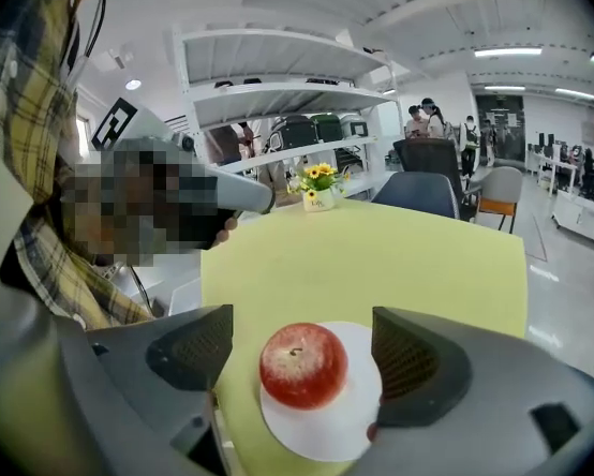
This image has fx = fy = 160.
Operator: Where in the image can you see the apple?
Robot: (302, 363)
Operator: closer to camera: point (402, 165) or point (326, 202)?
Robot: point (326, 202)
